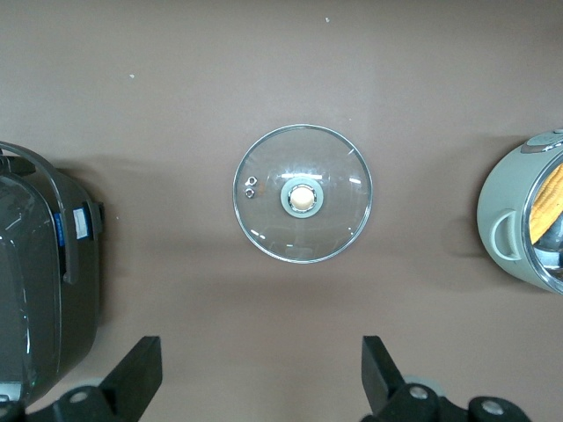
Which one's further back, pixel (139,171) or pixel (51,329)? pixel (139,171)
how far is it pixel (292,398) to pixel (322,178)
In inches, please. 16.4
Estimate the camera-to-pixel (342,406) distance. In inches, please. 25.3
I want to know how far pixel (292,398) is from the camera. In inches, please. 25.3
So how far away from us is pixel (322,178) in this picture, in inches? 23.2
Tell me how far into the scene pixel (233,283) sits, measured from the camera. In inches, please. 24.2
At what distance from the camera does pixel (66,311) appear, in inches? 19.3
